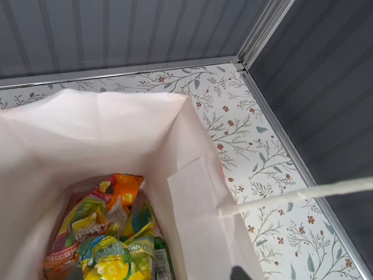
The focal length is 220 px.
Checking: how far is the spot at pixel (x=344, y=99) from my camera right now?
529 mm
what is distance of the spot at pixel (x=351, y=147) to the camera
532 mm
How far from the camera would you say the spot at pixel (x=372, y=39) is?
474 mm
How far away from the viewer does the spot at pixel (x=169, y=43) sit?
572 mm
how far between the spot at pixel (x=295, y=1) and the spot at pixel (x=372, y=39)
190 mm
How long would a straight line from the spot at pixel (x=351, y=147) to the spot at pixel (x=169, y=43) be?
463 mm
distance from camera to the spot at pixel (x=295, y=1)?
582 mm
